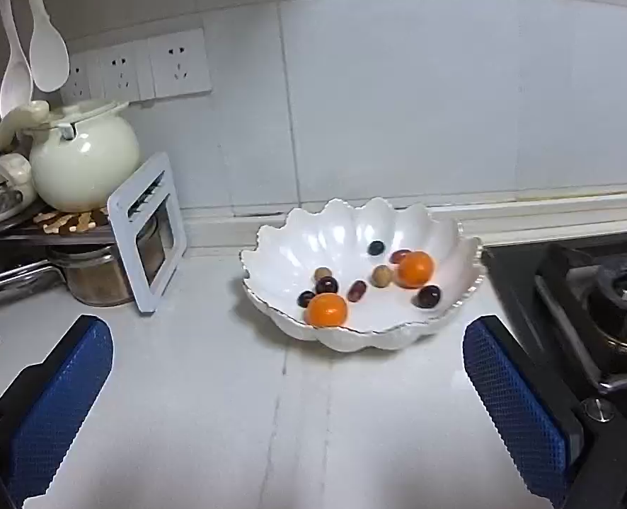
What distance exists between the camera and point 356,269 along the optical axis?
586mm

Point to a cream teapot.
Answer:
(84, 161)

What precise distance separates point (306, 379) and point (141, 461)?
184mm

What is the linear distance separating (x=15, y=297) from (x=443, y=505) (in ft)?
2.124

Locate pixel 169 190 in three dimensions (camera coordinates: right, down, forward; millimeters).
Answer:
(-207, -89, 599)

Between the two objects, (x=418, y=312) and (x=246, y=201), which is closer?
(x=418, y=312)

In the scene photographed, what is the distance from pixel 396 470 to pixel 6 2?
0.696 meters

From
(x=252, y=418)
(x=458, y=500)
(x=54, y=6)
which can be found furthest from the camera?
(x=54, y=6)

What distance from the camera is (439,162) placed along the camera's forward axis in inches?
24.06

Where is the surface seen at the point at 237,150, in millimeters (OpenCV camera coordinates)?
(-111, -151, 615)

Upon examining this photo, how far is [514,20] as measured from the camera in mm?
492

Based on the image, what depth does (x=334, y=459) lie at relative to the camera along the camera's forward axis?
34.9 cm

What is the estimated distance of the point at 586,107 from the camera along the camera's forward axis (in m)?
0.548

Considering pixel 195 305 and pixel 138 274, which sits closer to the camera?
pixel 138 274

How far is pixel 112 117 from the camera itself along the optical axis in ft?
1.624

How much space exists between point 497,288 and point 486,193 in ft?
0.585

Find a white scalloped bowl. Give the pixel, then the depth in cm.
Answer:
[449,239], 55.4 cm

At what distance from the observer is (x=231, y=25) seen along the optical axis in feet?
1.703

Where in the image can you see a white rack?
[151, 232]

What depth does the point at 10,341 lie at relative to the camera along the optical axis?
48.6cm
